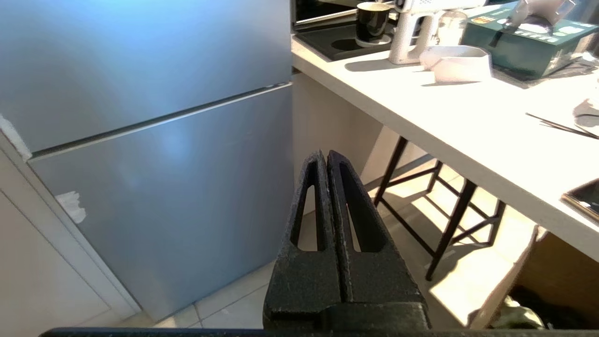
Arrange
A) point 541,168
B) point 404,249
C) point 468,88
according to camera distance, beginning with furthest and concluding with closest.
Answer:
point 404,249 → point 468,88 → point 541,168

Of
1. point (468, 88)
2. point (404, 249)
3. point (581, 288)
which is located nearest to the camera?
point (468, 88)

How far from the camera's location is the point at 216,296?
122.9 cm

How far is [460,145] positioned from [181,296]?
1074 millimetres

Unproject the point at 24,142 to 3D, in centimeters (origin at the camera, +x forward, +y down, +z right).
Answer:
(58.9, -4.8, -53.5)

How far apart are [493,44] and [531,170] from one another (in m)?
0.422

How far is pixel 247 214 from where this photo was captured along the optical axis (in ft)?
3.504

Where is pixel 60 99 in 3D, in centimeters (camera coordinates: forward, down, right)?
(57.9, -13.0, -45.7)

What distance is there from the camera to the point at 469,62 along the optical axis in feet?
2.246

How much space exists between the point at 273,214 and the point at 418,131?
698 mm

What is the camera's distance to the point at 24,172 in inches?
27.34

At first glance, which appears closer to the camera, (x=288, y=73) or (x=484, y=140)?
(x=484, y=140)

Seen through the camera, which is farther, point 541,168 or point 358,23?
point 358,23

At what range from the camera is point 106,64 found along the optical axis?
0.587m

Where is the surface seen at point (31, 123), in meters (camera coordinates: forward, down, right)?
(0.576, -0.085, -0.510)

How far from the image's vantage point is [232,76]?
29.32 inches

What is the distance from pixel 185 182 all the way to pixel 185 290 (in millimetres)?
513

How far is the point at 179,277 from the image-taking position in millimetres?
1061

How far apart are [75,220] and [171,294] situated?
19.28 inches

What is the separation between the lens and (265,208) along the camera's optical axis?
1.102 meters

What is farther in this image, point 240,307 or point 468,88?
point 240,307

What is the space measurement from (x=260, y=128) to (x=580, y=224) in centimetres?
71.3

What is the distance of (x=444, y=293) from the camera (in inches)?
49.04
